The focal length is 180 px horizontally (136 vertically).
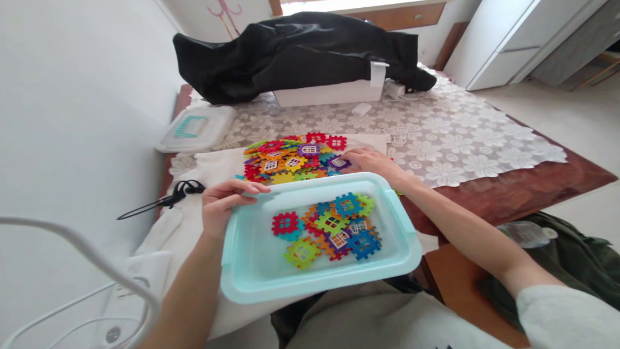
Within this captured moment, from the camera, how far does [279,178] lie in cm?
40.2

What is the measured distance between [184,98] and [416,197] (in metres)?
0.880

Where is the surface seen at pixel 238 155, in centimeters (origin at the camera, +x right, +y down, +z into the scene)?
(-17.3, -6.3, 47.0)

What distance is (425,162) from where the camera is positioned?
0.405 m

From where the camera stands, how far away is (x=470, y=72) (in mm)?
1468

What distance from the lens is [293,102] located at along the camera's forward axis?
570 mm

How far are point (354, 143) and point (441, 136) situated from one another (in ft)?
0.832

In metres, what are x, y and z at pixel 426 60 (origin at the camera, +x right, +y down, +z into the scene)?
(1.314, -1.722, 1.753)

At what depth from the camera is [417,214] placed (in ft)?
1.120

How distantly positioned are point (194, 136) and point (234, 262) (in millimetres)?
512

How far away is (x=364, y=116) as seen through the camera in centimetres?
53.1

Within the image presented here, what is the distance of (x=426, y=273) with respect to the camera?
1.750ft

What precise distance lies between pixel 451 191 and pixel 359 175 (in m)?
0.259

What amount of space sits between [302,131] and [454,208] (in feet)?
1.456

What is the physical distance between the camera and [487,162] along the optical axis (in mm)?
379

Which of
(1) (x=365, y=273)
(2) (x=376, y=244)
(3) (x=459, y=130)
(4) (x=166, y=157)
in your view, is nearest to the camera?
(1) (x=365, y=273)

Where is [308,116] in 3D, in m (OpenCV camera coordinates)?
(-0.002, -0.246, 0.564)

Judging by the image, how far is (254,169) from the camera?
0.444 meters

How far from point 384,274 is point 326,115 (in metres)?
0.540

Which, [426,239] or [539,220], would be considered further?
[539,220]

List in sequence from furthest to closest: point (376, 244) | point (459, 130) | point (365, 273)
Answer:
point (459, 130) > point (376, 244) > point (365, 273)

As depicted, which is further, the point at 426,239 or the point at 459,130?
the point at 459,130

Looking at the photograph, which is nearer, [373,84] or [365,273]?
[365,273]
